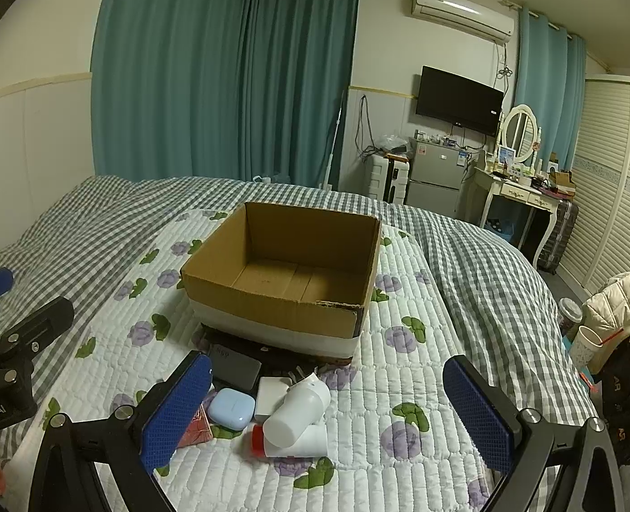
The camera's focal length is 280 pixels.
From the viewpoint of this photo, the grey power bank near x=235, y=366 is 29 cm away.
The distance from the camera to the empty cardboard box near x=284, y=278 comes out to 45 cm.
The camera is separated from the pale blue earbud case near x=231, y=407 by 26 cm.
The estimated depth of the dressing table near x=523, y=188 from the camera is 161 cm.
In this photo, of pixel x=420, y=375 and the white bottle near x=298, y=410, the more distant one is pixel x=420, y=375.
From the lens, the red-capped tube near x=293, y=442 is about 20 cm away.
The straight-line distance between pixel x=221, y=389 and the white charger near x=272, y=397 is 7 cm.
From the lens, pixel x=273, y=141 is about 230 cm away.
